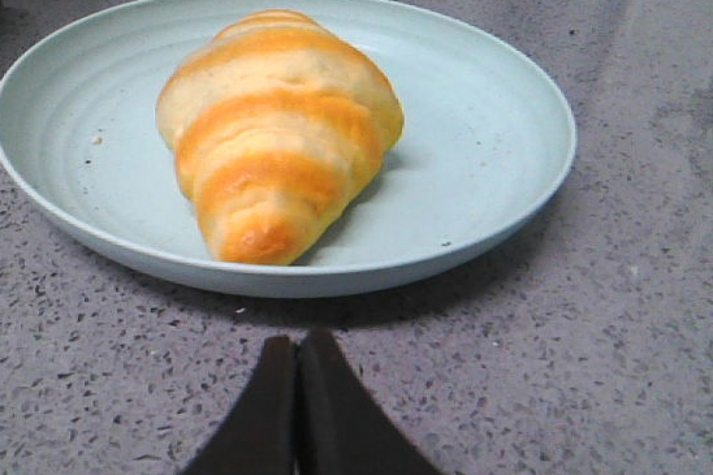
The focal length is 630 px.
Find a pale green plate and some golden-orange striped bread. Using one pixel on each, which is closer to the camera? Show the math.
Pale green plate: pixel (492, 171), depth ≈ 23.9 cm
Golden-orange striped bread: pixel (272, 132), depth ≈ 19.4 cm
Depths: 19.4 < 23.9
Closer: golden-orange striped bread
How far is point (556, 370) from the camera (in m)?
0.18
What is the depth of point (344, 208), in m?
0.21
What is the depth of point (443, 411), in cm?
16.4
